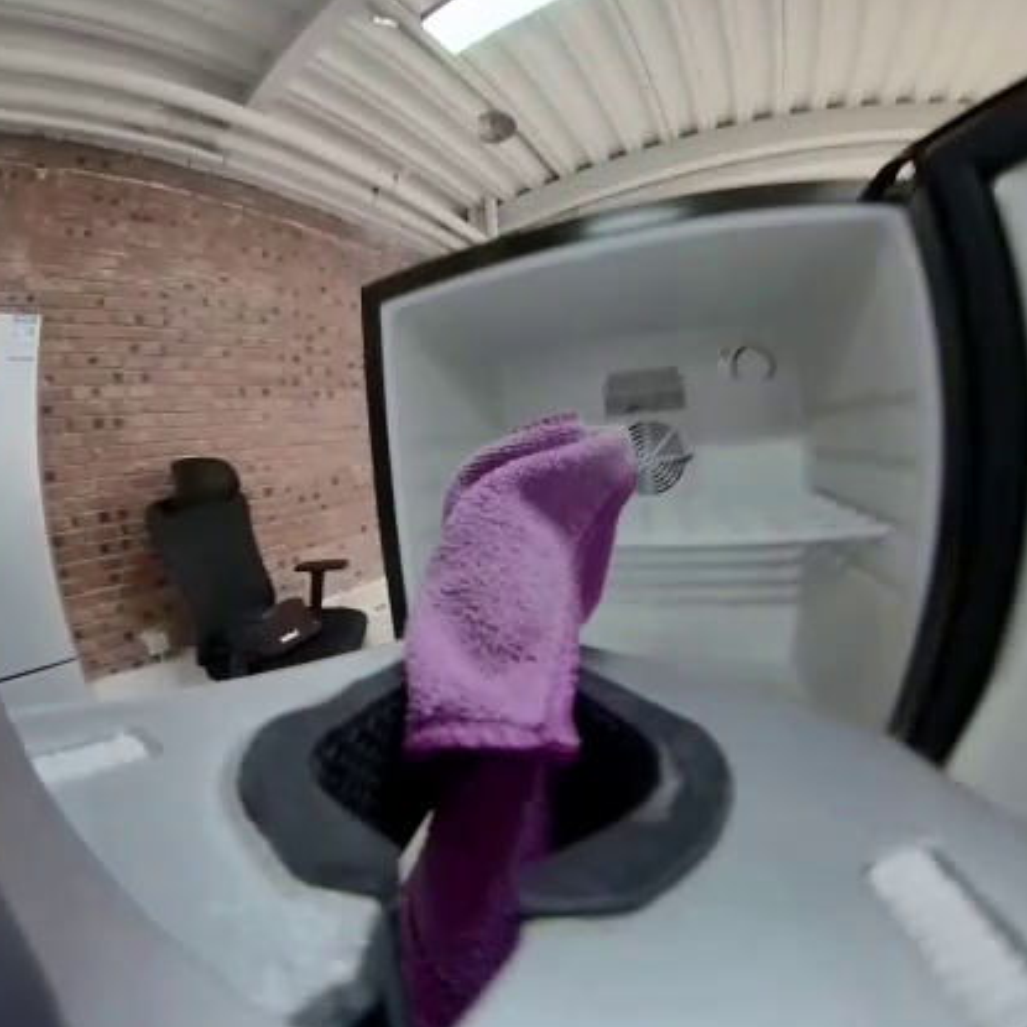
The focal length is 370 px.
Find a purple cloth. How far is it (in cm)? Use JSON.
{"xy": [515, 577], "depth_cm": 8.4}
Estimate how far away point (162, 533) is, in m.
0.965
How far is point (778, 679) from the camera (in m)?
0.310
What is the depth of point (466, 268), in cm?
23.7
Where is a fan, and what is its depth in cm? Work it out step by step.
Position in the image: (659, 449)
Opposite edges: (657, 421), (666, 490)
Span in the image = sqrt((666 - 657)**2 + (490 - 421)**2) = 70 px
Actual span ~ 7.3 cm
Depth = focal length * actual span / span in the image = 370 * 7.3 / 70 = 38.6 cm
